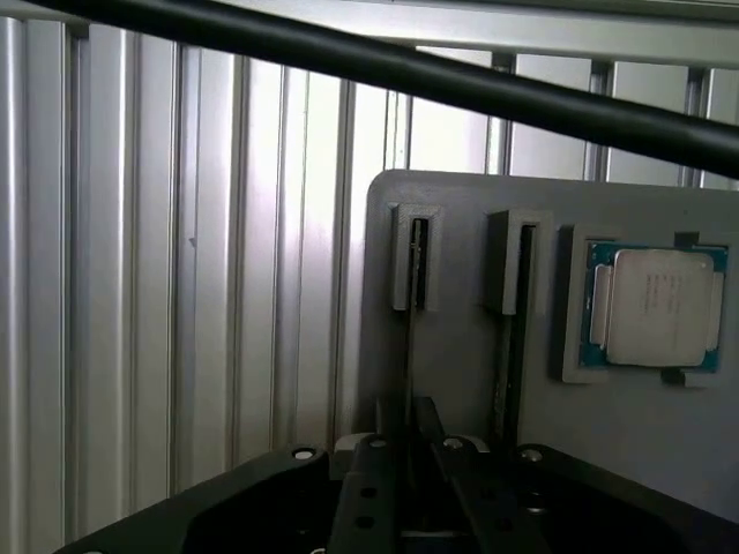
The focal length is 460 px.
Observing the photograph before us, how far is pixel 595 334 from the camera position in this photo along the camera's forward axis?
0.533 feet

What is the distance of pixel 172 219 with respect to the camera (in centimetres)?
17.2

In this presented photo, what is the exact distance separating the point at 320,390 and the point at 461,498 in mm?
102

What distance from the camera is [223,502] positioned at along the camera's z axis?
84 millimetres

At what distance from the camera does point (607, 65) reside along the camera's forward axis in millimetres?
177

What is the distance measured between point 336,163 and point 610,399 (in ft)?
0.463

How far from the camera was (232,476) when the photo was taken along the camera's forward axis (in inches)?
3.68

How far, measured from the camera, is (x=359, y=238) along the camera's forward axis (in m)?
0.174

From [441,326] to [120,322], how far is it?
0.401 feet

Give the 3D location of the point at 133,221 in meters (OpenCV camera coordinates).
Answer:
(-0.089, -0.023, 0.171)

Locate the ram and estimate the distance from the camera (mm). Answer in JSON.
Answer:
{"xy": [410, 359], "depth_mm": 159}

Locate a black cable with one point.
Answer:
(462,87)

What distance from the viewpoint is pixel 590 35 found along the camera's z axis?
174mm

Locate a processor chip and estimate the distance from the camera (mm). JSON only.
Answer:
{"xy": [652, 305], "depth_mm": 161}

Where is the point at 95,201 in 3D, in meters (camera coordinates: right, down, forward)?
(-0.103, -0.030, 0.169)

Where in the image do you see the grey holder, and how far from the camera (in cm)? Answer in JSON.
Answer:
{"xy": [462, 382], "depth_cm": 17.3}

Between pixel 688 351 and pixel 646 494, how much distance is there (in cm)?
10.2

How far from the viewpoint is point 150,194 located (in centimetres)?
17.0
